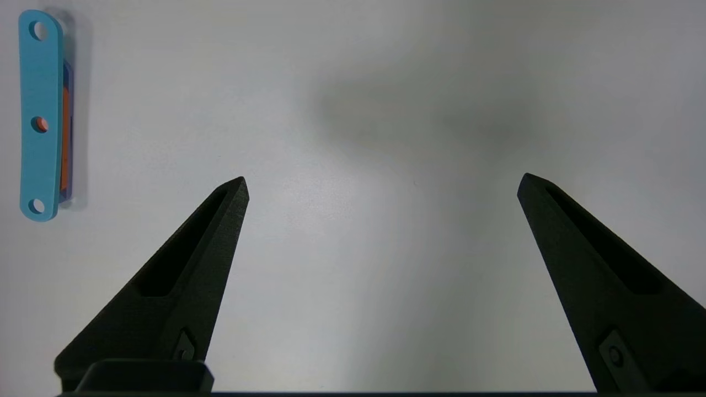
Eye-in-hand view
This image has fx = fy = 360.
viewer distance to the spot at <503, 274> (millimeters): 235
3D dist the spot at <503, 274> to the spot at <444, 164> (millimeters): 85
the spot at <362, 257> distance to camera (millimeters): 233
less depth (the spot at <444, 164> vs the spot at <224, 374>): spot at <444, 164>
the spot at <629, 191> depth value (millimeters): 219
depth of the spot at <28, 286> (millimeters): 242
